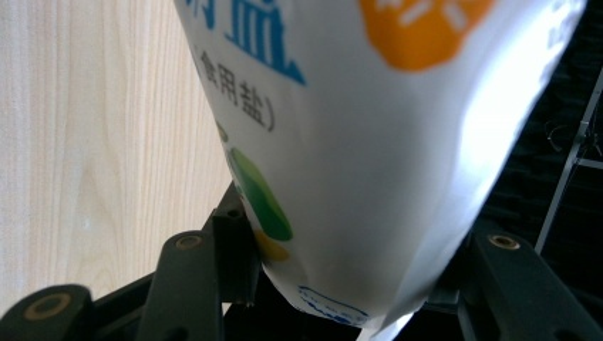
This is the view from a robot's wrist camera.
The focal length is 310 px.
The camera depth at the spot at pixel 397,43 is 1.6 inches.
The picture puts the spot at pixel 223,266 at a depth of 3.1 inches.
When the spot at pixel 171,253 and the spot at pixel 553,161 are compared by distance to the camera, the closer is the spot at pixel 171,253.
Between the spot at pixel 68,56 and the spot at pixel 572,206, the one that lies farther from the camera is the spot at pixel 572,206.
